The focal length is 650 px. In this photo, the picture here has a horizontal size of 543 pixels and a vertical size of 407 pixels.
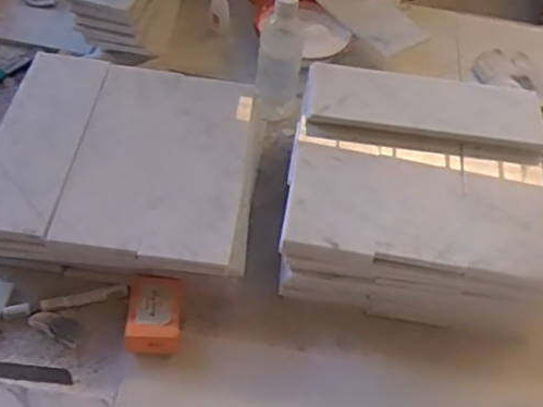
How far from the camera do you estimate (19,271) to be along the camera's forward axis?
817mm

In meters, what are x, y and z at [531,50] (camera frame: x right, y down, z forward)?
(0.475, -0.279, 1.190)

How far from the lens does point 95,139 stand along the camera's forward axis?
816 millimetres

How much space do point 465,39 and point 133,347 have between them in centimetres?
80.0

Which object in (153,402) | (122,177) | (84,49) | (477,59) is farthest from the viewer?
(477,59)

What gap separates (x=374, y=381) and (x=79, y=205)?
15.73 inches

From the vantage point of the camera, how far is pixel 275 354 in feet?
2.54

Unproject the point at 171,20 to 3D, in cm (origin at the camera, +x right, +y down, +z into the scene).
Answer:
(-16.6, -30.3, 108.2)

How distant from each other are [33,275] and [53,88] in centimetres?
24.5

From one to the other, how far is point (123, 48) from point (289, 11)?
0.993 feet

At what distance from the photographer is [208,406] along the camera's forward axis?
72.2 cm

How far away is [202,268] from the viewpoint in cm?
74.9

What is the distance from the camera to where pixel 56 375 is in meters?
0.73

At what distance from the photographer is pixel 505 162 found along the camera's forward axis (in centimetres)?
80.7

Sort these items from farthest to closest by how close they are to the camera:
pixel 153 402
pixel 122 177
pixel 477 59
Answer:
1. pixel 477 59
2. pixel 122 177
3. pixel 153 402

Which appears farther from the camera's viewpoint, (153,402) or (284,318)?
(284,318)

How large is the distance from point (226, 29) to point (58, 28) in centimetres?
29.0

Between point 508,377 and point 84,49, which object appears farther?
point 84,49

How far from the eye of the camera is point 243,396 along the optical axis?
732 mm

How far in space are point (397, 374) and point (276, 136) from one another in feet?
1.36

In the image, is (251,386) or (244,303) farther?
(244,303)

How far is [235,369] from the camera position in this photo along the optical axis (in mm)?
755

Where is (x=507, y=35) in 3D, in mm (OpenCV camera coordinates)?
(438, -312, 1208)
